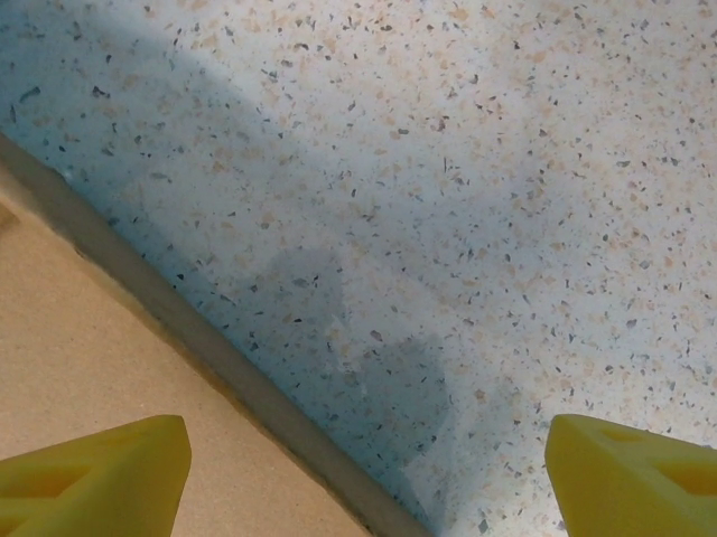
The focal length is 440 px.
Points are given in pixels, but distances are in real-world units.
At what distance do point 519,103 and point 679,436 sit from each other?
0.130 m

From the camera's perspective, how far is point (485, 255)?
145mm

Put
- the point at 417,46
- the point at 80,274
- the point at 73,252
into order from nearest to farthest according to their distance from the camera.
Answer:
1. the point at 73,252
2. the point at 80,274
3. the point at 417,46

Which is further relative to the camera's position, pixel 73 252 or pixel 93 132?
pixel 93 132

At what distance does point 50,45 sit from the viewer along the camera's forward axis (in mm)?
127

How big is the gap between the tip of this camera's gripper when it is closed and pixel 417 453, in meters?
0.054

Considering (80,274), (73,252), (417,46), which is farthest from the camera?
(417,46)

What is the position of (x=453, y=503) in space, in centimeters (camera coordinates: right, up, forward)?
(3.0, -7.4, 14.0)

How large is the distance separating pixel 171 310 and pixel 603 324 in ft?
0.454

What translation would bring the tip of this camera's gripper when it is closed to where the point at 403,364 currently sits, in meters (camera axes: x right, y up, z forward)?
(0.012, 0.006, 0.046)

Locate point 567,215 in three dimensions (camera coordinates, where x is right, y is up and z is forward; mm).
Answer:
(71, 20, 150)

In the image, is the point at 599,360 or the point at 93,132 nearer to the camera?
the point at 93,132

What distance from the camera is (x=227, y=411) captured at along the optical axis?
0.422 feet

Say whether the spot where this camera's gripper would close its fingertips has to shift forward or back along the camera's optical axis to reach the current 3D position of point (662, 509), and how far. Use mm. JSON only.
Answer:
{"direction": "back", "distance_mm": 34}

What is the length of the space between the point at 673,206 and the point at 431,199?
0.300 ft

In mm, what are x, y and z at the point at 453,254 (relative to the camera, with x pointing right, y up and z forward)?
(30, 6, 143)

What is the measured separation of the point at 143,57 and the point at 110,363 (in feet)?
0.298

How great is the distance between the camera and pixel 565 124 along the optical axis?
5.97 inches

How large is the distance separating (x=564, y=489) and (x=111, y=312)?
122 mm

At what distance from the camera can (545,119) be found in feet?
0.494

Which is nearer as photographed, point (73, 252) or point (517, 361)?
point (73, 252)

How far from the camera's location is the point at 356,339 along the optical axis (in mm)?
137

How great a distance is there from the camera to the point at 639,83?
0.515 feet

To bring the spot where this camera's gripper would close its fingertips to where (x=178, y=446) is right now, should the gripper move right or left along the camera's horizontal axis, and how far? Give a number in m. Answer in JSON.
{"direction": "left", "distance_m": 0.039}

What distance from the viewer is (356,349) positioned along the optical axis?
13.7cm

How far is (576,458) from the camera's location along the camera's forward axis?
0.268 ft

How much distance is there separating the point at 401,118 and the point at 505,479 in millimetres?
123
